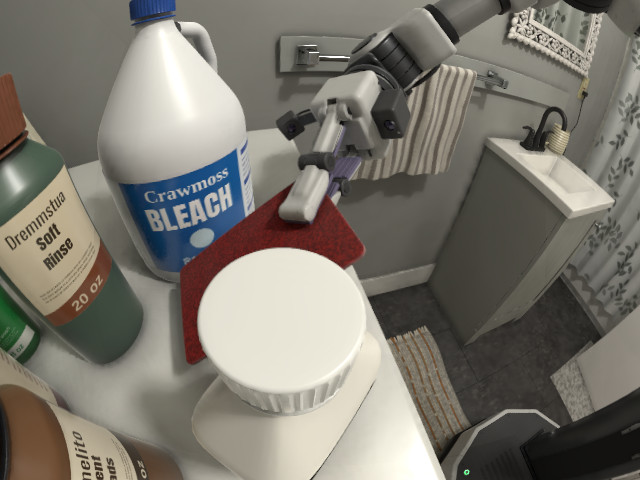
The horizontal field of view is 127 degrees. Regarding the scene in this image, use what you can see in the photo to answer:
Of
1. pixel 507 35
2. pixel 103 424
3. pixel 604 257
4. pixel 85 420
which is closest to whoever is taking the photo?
pixel 85 420

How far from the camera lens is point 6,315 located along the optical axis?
158mm

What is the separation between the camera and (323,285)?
0.061m

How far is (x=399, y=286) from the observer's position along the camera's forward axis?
1401 millimetres

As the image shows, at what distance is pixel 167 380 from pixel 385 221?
0.941 m

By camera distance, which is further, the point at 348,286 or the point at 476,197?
the point at 476,197

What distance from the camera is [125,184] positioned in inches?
7.68

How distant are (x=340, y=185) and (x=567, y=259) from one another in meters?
1.280

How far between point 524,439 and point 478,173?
1.001 m

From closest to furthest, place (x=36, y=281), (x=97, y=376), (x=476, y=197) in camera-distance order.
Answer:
(x=36, y=281), (x=97, y=376), (x=476, y=197)

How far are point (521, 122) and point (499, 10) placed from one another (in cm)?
91.8

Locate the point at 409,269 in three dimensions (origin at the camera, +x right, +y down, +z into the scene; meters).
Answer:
(0.430, 0.142, 1.334)

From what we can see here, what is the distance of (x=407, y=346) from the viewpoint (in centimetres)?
118.4

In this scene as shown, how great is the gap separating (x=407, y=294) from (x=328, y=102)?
1314 mm

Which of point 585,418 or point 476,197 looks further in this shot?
point 476,197

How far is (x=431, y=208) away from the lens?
1073 mm

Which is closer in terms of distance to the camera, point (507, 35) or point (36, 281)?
point (36, 281)

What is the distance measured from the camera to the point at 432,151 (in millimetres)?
776

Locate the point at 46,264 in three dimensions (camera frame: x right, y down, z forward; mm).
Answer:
(-181, 16, 129)

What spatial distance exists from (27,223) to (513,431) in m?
1.205

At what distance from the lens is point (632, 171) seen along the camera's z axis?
829mm

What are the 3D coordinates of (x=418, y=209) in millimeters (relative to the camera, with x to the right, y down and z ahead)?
(377, -117, 1056)

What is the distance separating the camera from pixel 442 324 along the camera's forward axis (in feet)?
4.177
